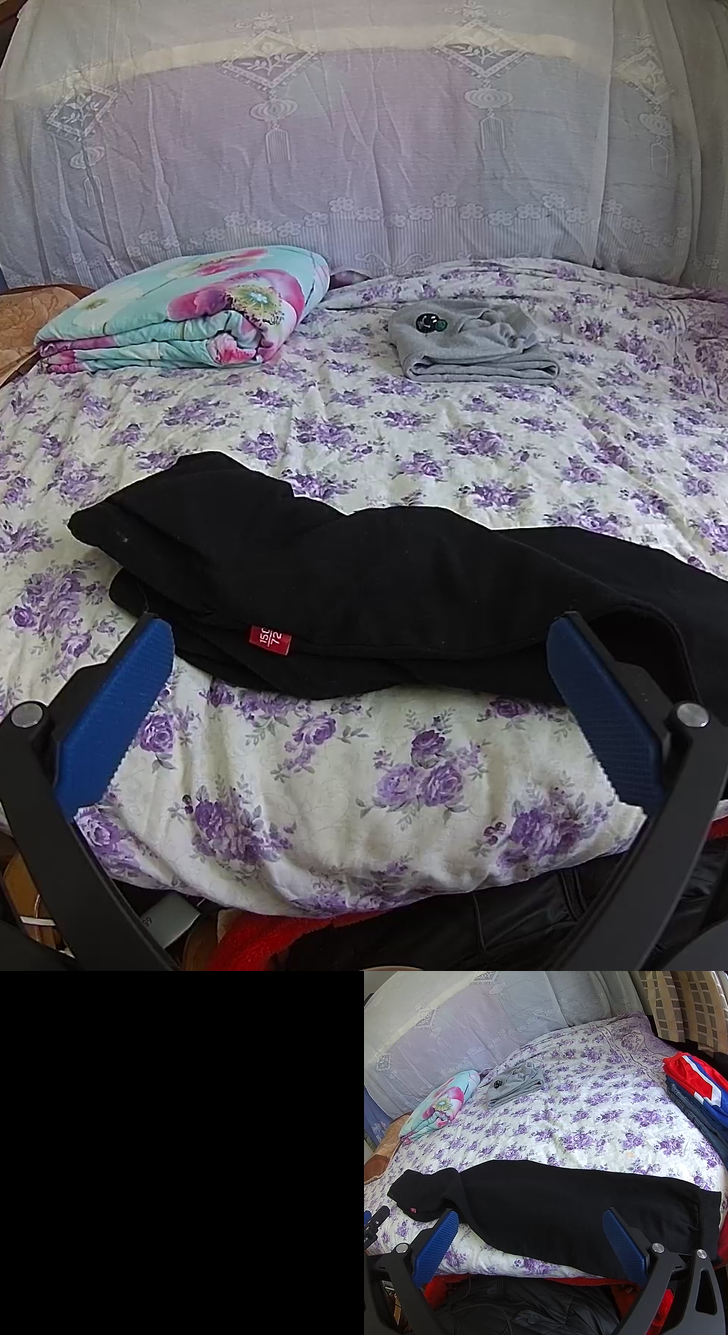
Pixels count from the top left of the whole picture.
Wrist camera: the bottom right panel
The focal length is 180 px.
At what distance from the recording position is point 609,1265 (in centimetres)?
17.2

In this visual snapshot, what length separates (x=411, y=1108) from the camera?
3.477 feet

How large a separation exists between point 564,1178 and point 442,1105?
0.665 m

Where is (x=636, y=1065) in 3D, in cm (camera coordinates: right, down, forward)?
(33.1, -31.5, 53.7)

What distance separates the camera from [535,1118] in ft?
1.594

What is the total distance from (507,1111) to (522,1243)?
46.4cm

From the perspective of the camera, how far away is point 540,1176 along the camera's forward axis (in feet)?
1.009

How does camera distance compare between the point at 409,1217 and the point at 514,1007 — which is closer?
the point at 409,1217

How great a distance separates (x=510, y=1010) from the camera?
69.7 centimetres

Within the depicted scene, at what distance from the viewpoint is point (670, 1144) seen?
262mm

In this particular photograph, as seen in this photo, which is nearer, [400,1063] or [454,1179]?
[454,1179]

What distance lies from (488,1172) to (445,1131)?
42.5 cm

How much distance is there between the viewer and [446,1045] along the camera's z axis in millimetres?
805

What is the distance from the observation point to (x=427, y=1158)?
53.4cm

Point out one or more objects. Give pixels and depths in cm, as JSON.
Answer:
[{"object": "small red tag", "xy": [412, 1210], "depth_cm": 32.9}]

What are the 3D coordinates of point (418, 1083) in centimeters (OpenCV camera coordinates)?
(-85.4, -48.6, 93.8)

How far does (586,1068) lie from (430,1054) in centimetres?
92.4

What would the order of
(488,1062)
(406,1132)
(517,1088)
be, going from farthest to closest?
(488,1062), (406,1132), (517,1088)
